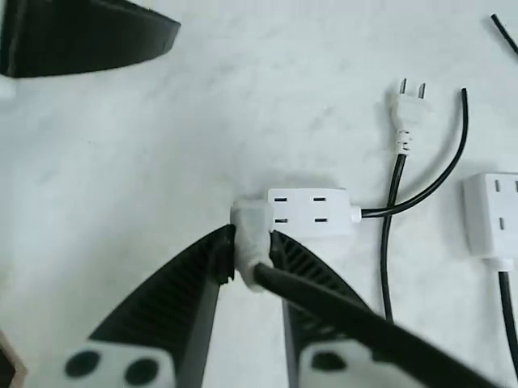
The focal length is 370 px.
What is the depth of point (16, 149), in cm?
23.5
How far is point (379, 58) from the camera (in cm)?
26.5
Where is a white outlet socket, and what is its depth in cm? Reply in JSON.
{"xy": [312, 209], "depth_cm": 20.7}
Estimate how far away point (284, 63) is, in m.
0.263
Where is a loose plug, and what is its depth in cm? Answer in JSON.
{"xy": [409, 109], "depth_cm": 24.6}
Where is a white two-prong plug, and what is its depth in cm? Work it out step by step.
Location: (252, 229)
Endpoints: (234, 245), (269, 244)
Apparent span = sqrt((269 - 234)^2 + (245 - 244)^2) = 35 px
True span: about 1.2 cm
Distance = focal length * true span / apparent span = 370 * 1.2 / 35 = 12.7 cm
